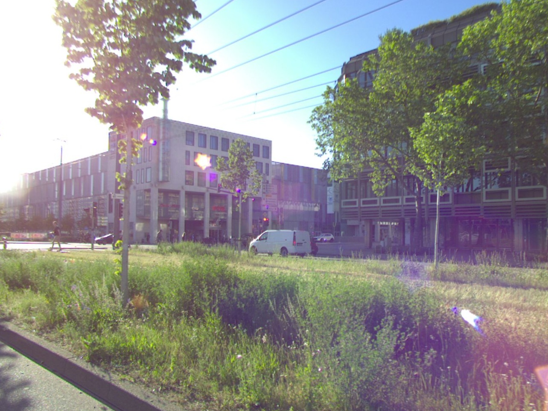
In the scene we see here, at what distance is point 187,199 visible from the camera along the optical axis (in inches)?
3184

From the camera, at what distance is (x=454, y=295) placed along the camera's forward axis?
8.08 meters

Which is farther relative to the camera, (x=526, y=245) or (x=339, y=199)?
(x=339, y=199)

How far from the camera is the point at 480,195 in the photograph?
3705cm

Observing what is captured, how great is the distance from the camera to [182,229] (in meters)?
76.1

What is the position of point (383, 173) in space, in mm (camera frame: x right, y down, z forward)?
(11378, -3263, 43592)

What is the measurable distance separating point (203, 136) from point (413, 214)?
49564 mm

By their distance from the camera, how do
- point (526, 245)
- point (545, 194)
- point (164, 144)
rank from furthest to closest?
point (164, 144) → point (526, 245) → point (545, 194)

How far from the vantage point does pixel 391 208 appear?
137 feet

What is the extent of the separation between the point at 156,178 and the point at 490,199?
5378 cm

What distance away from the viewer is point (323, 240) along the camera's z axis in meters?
76.4

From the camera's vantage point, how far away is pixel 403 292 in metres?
8.72

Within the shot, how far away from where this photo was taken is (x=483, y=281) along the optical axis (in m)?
11.4

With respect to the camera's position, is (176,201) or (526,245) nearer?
(526,245)

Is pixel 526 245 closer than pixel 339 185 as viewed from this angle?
Yes

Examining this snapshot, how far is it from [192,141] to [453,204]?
5244 cm

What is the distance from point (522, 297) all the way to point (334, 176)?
31.8 m

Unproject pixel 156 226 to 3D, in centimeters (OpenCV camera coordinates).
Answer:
(-1982, 356, 7298)

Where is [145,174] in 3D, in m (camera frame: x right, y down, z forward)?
(-22.22, -5.24, 75.18)

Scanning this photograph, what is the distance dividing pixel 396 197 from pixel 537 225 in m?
15.6

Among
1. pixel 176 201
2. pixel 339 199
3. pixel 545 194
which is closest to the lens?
pixel 545 194

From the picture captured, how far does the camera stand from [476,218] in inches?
1415

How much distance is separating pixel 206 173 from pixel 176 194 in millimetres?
6771
